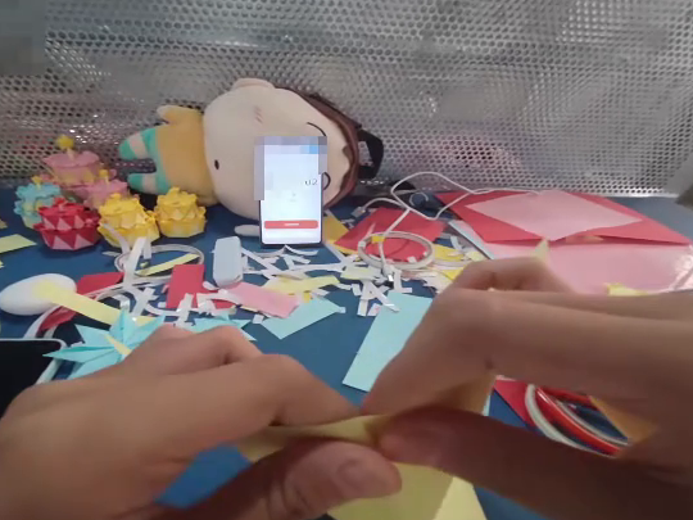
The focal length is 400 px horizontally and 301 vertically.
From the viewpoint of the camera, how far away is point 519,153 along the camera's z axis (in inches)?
26.35

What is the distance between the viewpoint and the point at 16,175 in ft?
1.966

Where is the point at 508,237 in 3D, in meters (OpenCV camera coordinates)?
(0.208, -0.038, 0.541)

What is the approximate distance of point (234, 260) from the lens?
0.426m

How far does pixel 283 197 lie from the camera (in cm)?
46.7

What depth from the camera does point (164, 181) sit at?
52.4 centimetres

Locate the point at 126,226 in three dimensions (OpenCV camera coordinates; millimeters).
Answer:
(-244, -48, 427)

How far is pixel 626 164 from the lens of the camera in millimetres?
711

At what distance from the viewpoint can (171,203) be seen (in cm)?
45.9

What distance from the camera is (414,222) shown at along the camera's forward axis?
0.551 m

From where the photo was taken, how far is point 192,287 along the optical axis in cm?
39.0

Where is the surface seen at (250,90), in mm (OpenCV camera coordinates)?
(-110, -253, 452)

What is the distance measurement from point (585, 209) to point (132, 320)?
662mm
